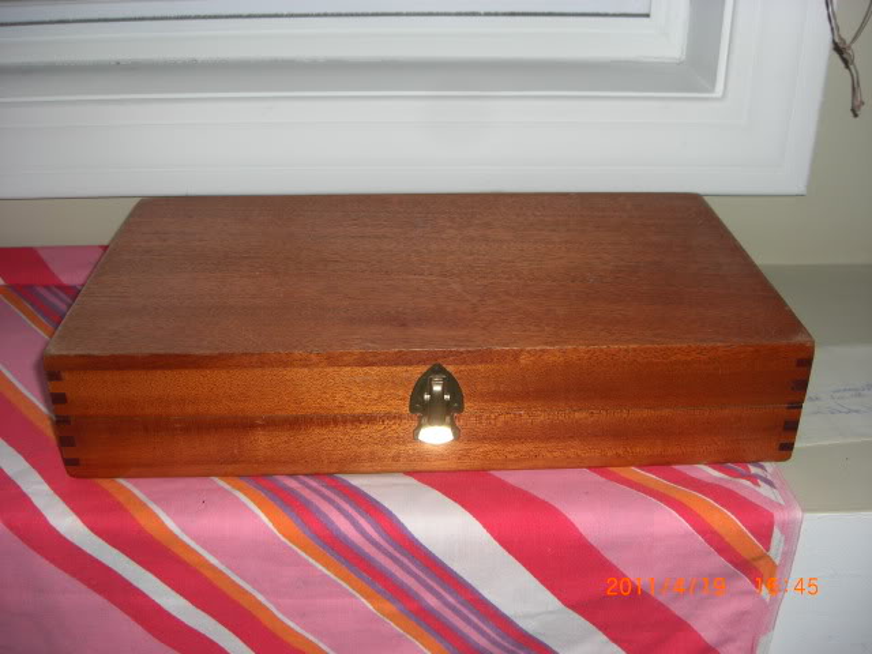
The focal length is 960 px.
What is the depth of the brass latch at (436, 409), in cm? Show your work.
Edge pixels: (437, 363), (437, 445)
Real size: about 4.2 cm
Size in the image = 445 - 363 = 82 px
Depth = focal length * real size / size in the image = 960 * 4.2 / 82 = 49.2 cm
